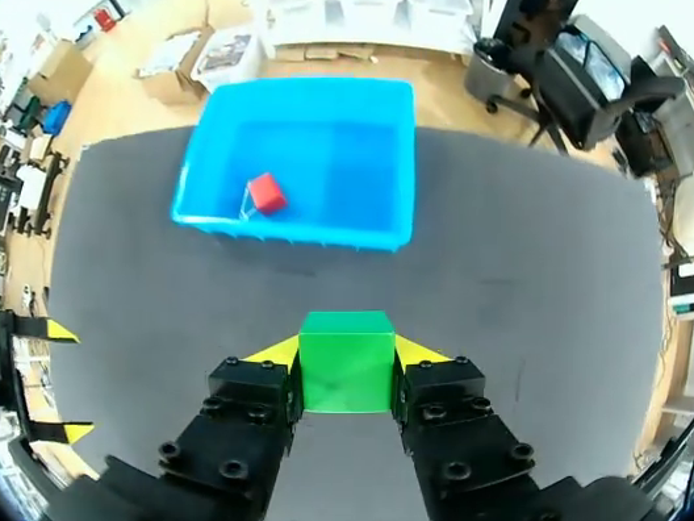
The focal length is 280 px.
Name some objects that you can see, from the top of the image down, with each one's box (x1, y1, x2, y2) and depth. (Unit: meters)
- white shelf: [268, 1, 476, 54], 1.091 m
- cardboard box: [135, 24, 214, 105], 1.035 m
- clear plastic storage box: [191, 25, 263, 93], 1.115 m
- blue plastic bin: [171, 78, 415, 251], 0.305 m
- red cube: [247, 172, 287, 214], 0.265 m

